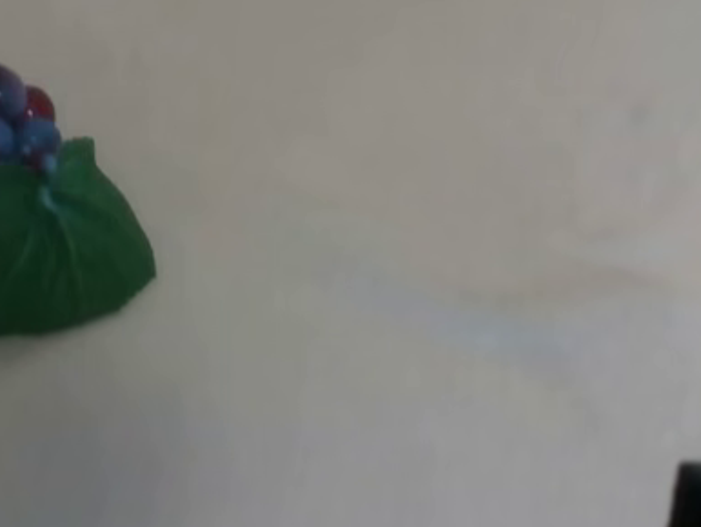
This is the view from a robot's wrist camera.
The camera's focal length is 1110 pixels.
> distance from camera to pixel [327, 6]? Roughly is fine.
Its depth is about 42 cm.
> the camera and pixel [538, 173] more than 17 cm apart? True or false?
True.
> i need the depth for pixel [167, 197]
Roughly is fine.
Looks like 39 cm.
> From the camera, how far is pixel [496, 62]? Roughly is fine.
42 cm from the camera.
